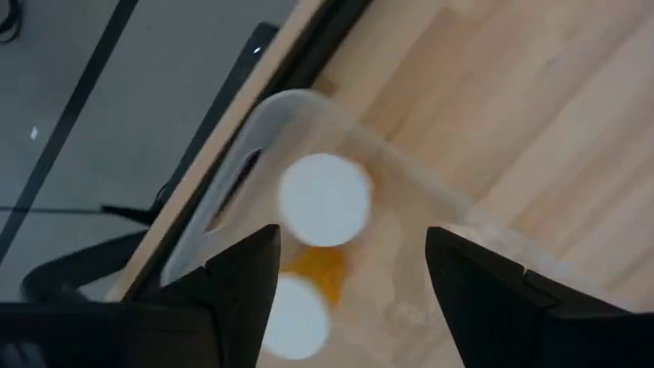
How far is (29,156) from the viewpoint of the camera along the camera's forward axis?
144.1cm

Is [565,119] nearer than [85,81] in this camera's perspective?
Yes

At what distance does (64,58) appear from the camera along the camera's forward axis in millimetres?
1332

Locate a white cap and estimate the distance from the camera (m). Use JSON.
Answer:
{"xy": [326, 199], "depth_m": 0.156}

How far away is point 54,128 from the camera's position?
138.8cm

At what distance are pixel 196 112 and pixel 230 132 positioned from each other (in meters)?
1.094

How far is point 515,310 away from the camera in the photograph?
0.064 metres

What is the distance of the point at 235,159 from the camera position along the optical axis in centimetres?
16.3

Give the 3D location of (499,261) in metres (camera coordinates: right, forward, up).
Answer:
(0.040, 0.078, -0.018)

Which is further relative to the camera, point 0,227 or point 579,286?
point 0,227

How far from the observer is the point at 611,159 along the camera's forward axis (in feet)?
0.609

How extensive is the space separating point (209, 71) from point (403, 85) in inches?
44.36

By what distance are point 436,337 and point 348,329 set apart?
0.060 meters

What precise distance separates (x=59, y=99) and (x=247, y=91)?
159.8 cm

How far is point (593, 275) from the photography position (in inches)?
7.66

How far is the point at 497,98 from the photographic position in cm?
19.7

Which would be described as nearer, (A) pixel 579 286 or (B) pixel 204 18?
(A) pixel 579 286

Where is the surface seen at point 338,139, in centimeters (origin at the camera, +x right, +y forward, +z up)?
(0.6, 22.2, 3.2)
